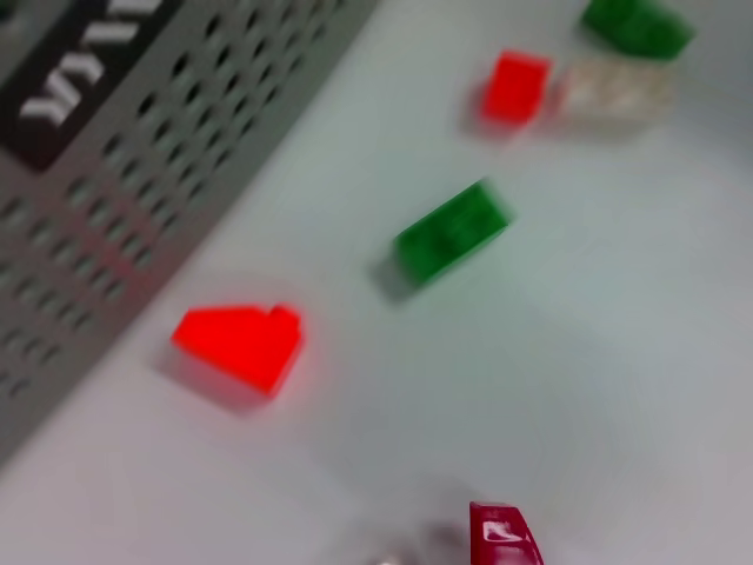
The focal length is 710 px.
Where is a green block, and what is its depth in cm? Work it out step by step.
Position in the image: (466, 223)
Endpoints: (402, 265), (494, 204)
Size in pixels = √((494 − 402)² + (265 − 204)²) = 110 px
Real size ≈ 3.3 cm
Depth = focal length × real size / size in pixels = 710 × 3.3 / 110 = 21.3 cm
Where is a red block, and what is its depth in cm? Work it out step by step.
Position in the image: (247, 341)
Endpoints: (198, 309), (292, 359)
Size in pixels = √((292 − 198)² + (359 − 309)²) = 106 px
Real size ≈ 2.9 cm
Depth = focal length × real size / size in pixels = 710 × 2.9 / 106 = 19.4 cm
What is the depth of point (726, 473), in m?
0.204
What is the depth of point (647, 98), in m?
0.216
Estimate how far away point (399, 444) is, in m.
0.206
